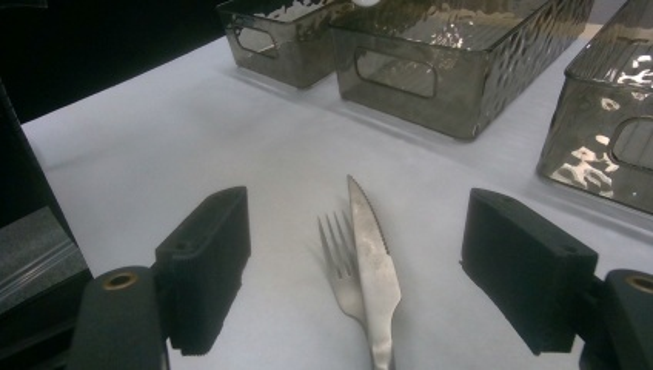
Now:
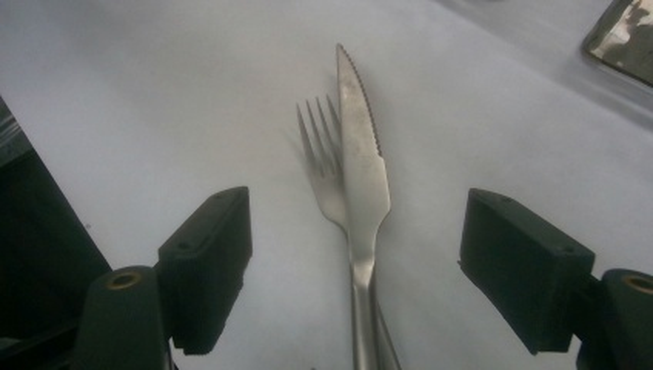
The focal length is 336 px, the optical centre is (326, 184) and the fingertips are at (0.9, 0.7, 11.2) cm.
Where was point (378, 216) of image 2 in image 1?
[390, 304]
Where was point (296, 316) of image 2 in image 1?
out of view
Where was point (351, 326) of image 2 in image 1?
out of view
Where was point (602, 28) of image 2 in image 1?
[547, 159]
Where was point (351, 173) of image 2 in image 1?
[365, 269]
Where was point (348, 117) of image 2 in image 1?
[359, 226]
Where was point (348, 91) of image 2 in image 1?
[358, 207]
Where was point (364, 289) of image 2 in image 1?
out of view
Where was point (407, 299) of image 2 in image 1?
out of view
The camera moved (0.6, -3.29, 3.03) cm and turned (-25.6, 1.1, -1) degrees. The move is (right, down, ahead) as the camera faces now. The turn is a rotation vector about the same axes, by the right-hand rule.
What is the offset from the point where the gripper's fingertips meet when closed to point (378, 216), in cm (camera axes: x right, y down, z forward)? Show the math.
In image 1: (390, 304)
Lens distortion: small
Without the rotation = (390, 304) rotated by (25.6, -1.1, 1) degrees = (379, 150)
Parallax in y = 150 - 216 = -66 px
Pixels from centre = 150 - 184 = -34 px
Depth = (focal length · move down - pixels from centre · move ahead) / parallax = (336 · (-3.29) - (-34) · 3.03) / (-66) = (-1105.44 - (-103.02)) / (-66) = -1002.42 / (-66) = 15.2 cm
Right of the camera = (x - centre x) · depth / focal length = (378 - 326) · 15.2 / 336 = 2.4 cm
Down from the camera = (y - centre y) · depth / focal length = (216 - 184) · 15.2 / 336 = 1.4 cm
Offset = (right, down, depth) - fingertips = (2.4, 1.4, 15.2) - (0.9, 0.7, 11.2) = (1.5, 0.7, 4.0) cm
Would the fingertips close on that exact spot? no
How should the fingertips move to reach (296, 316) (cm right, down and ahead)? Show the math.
In image 1: out of view, so can't triangulate
Depth ≈ 15.7 cm
Right of the camera = (x - centre x) · depth / focal length = (296 - 326) · 15.7 / 336 = -1.4 cm
Down from the camera = (y - centre y) · depth / focal length = (316 - 184) · 15.7 / 336 = 6.2 cm
Offset = (right, down, depth) - fingertips = (-1.4, 6.2, 15.7) - (0.9, 0.7, 11.2) = (-2.3, 5.5, 4.5) cm
Would the fingertips close on that exact spot? no
